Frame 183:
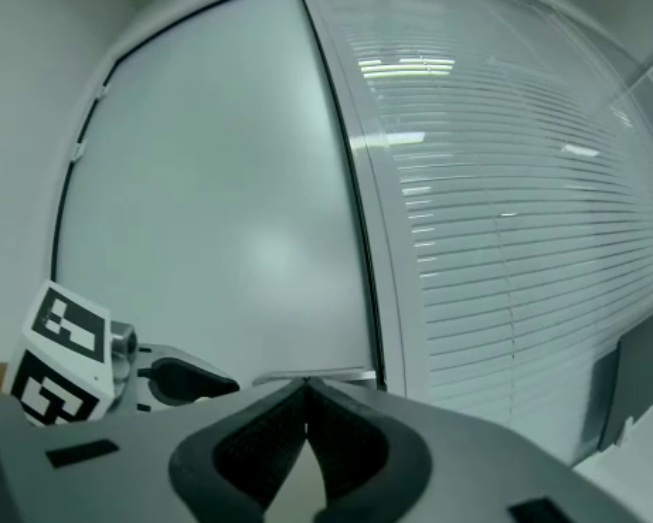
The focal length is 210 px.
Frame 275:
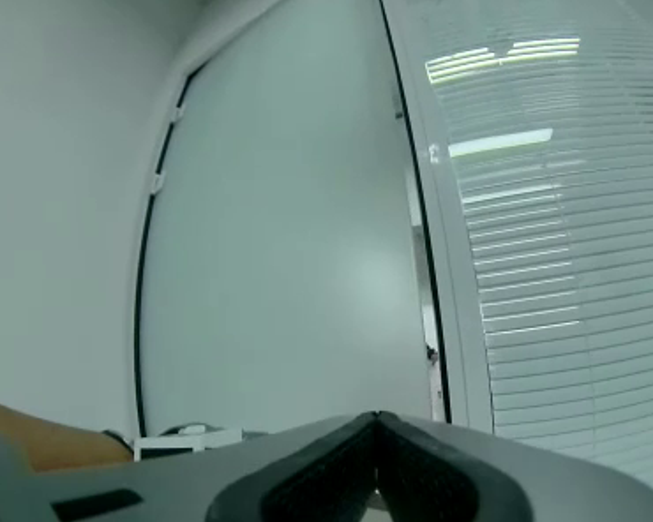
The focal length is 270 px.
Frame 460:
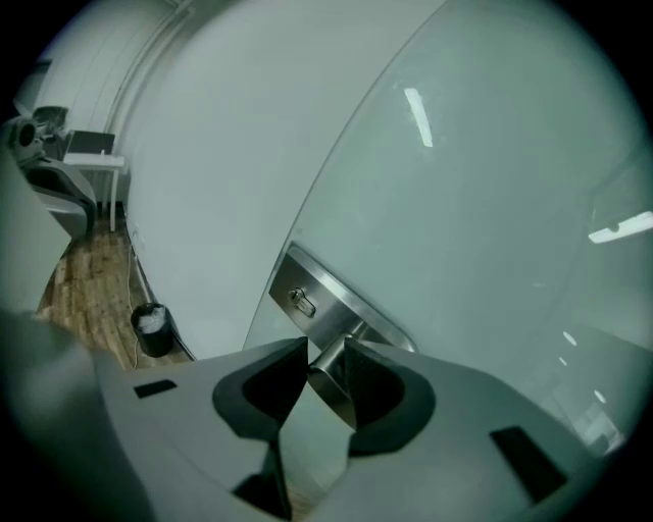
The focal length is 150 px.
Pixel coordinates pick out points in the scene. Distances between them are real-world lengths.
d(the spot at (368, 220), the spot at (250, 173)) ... 178 mm
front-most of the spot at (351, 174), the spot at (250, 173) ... the spot at (351, 174)
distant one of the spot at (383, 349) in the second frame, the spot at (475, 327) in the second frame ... the spot at (383, 349) in the second frame
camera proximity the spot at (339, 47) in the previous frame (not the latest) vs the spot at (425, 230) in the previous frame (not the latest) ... the spot at (425, 230) in the previous frame (not the latest)
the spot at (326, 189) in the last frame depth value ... 164 mm
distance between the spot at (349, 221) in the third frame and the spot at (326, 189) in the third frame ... 47 mm
